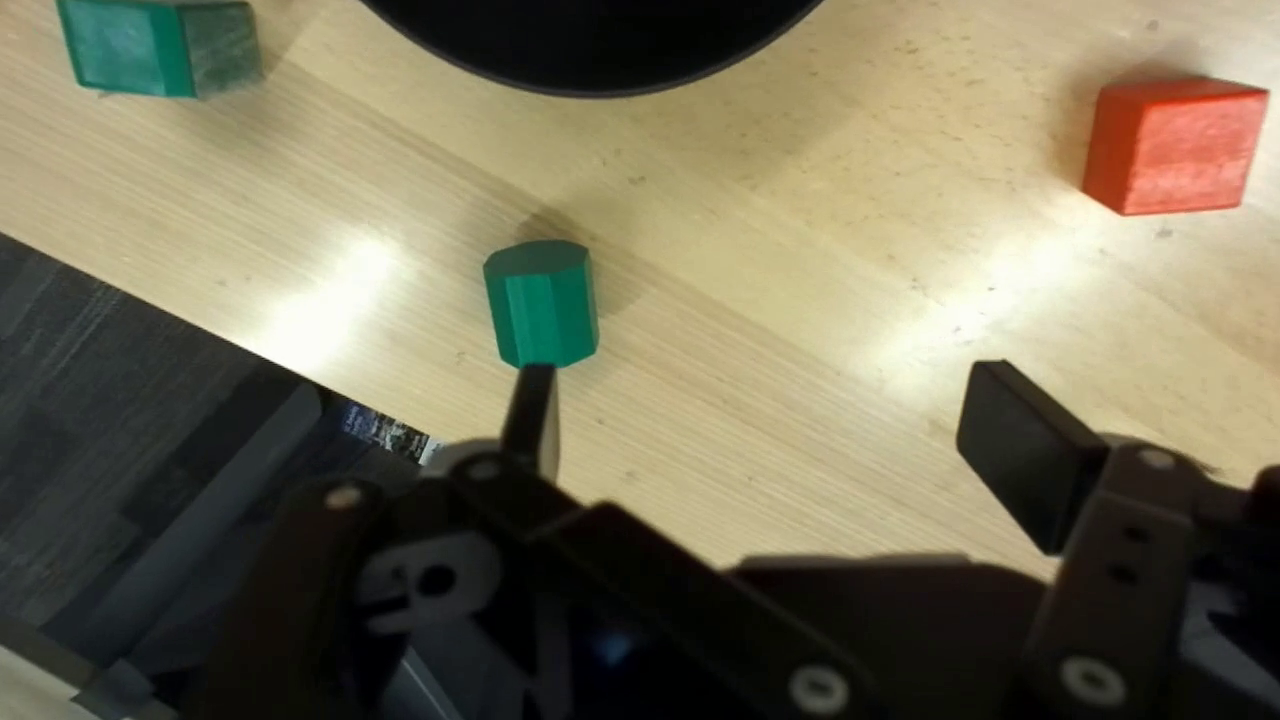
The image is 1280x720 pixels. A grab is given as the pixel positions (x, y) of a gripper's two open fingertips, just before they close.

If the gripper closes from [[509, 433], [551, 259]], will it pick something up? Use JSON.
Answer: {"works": false, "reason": "finger_hits_object"}

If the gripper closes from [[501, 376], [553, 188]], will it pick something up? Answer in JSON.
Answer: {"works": true}

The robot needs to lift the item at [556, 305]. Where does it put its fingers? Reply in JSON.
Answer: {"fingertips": [[477, 295], [626, 285]]}

